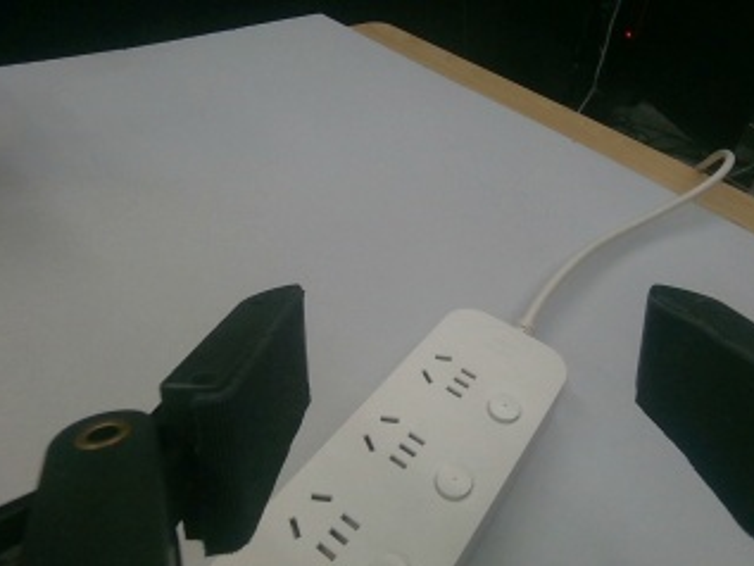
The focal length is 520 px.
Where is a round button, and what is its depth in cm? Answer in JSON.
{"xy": [453, 481], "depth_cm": 20.0}
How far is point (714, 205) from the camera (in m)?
0.44
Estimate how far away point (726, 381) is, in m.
0.08
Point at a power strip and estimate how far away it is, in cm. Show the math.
Pixel: (384, 505)
Edges: (346, 425), (470, 543)
Size in pixels = sqrt((470 - 346)^2 + (543 - 425)^2) = 171 px
Physical size: about 6.6 cm
Distance = focal length * physical size / size in pixels = 520 * 6.6 / 171 = 20.1 cm
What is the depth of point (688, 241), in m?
0.40
